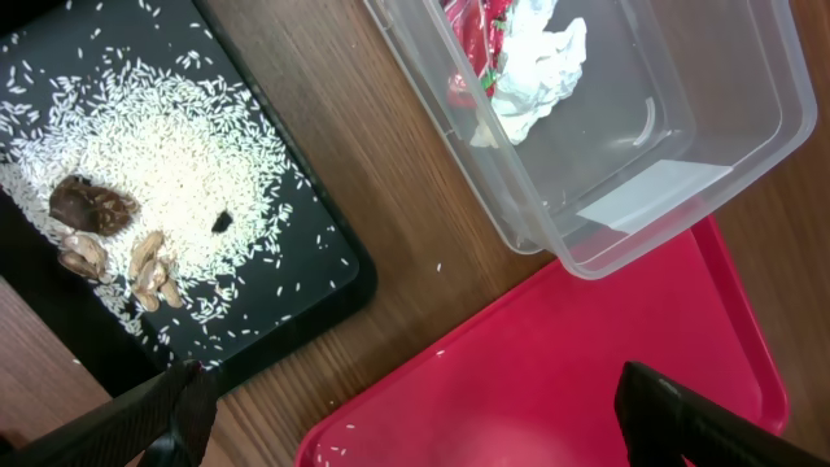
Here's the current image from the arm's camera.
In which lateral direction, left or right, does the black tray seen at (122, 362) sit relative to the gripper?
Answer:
Going by the photo, left.
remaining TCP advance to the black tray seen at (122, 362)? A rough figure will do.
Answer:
Close to 15 cm.
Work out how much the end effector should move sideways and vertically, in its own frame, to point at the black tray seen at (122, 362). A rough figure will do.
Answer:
The gripper should go 21 cm to the left and 14 cm down.
